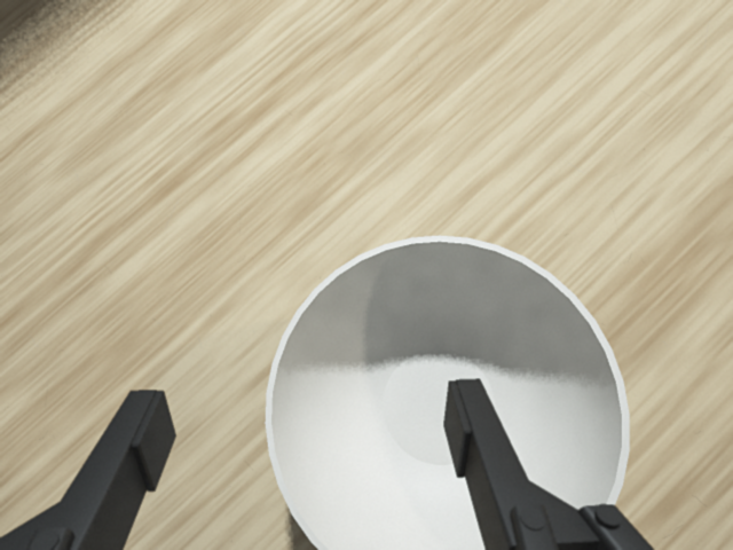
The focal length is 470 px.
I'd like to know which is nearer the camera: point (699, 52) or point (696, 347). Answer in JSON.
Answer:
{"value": "point (696, 347)"}
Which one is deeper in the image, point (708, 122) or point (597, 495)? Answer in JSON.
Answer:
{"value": "point (708, 122)"}
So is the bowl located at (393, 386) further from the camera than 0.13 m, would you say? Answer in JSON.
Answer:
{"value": true}
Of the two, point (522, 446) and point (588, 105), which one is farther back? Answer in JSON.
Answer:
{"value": "point (588, 105)"}
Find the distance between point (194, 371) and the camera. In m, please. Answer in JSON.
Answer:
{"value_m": 0.304}
